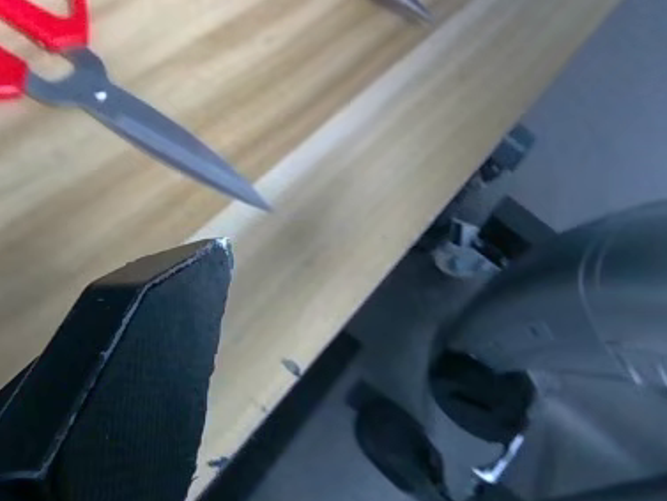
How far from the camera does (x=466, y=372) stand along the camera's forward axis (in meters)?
0.534

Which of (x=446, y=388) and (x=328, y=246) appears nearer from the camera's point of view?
(x=328, y=246)

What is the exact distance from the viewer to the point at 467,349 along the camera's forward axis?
20.90 inches

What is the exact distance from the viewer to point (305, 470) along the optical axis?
33.63 inches

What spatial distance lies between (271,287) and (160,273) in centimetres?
14.2

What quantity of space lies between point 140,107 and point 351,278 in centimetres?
9.0

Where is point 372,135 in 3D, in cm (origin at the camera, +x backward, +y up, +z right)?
(-27.1, 4.5, 1.5)

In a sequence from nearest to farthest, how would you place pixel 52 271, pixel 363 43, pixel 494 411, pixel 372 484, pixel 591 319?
pixel 52 271
pixel 363 43
pixel 591 319
pixel 494 411
pixel 372 484

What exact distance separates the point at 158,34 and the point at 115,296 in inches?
8.12

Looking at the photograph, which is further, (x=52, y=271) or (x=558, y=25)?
(x=558, y=25)

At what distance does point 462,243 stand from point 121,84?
0.786 meters

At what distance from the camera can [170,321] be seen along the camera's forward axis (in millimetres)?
86

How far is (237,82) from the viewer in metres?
0.264

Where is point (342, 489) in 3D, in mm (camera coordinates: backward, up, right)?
(-848, -282, 12)

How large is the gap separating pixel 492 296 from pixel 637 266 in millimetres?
144

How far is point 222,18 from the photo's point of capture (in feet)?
0.906

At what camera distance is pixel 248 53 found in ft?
0.892

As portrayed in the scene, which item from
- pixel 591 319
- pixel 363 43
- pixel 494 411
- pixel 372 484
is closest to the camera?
pixel 363 43

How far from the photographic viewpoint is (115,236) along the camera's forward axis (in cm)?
22.0

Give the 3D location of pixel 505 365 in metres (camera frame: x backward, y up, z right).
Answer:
(-0.503, -0.083, 0.124)

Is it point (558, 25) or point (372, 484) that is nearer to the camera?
point (558, 25)

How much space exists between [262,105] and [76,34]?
67mm

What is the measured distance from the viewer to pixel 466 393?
538mm
